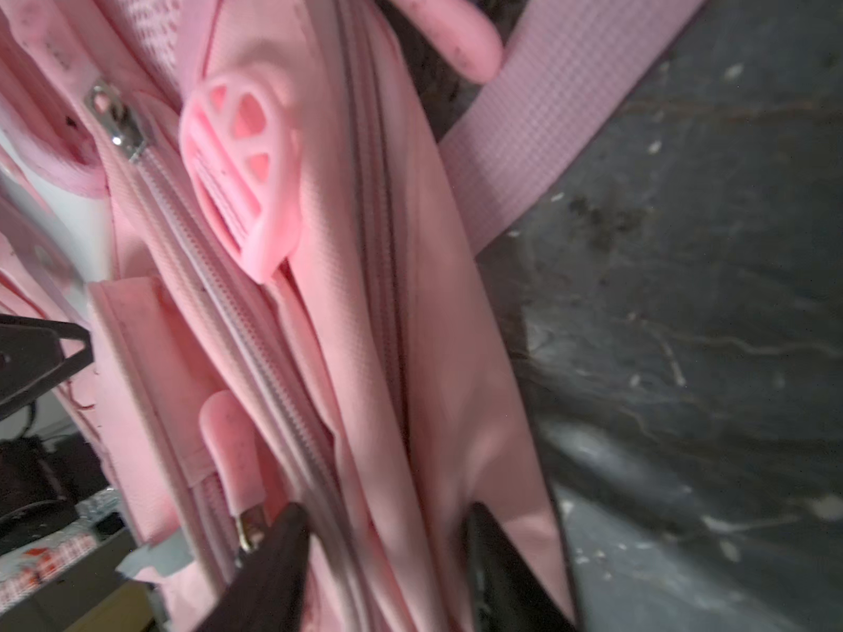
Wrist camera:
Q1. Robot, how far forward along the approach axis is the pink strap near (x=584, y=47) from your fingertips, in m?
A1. 0.015 meters.

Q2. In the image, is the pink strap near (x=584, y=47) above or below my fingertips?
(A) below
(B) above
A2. (B)

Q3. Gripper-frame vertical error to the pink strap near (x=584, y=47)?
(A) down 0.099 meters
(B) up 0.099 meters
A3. (B)

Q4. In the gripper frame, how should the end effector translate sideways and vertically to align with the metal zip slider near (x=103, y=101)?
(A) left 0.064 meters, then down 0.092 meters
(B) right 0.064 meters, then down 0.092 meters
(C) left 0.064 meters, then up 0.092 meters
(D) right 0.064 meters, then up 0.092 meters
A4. (C)

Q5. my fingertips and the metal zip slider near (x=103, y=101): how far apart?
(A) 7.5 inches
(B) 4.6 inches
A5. (B)

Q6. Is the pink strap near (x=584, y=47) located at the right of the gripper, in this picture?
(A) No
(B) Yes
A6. (B)

